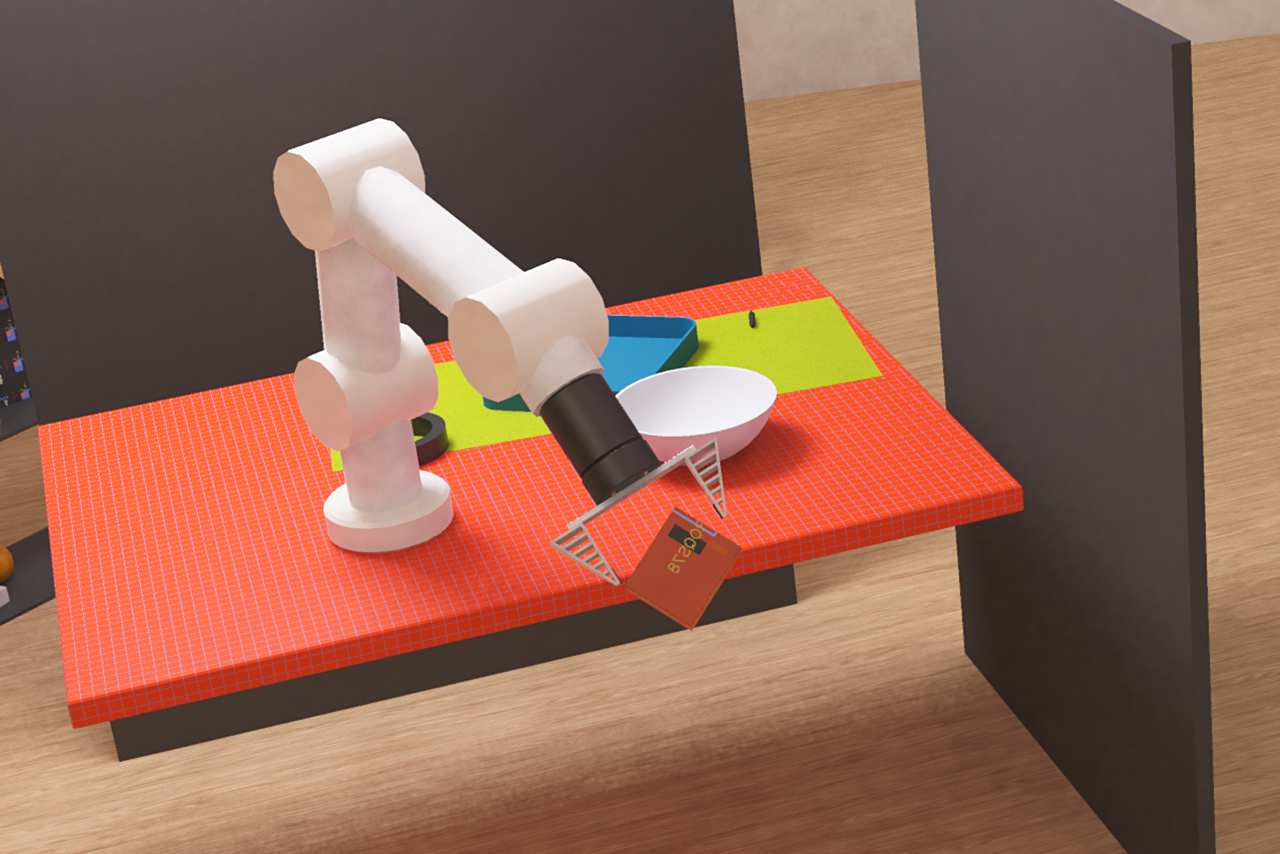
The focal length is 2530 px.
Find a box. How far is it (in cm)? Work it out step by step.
Location: (683, 568)
Endpoints: (657, 609), (709, 527)
Size in pixels = √((709 − 657)² + (609 − 527)²) = 97 px
True size ≈ 8.6 cm
Distance = focal length × true size / size in pixels = 2530 × 8.6 / 97 = 224.3 cm
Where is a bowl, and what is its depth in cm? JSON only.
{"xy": [699, 409], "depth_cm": 275.4}
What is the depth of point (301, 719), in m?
3.500
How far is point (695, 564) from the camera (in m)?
2.235
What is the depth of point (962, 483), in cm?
255.6
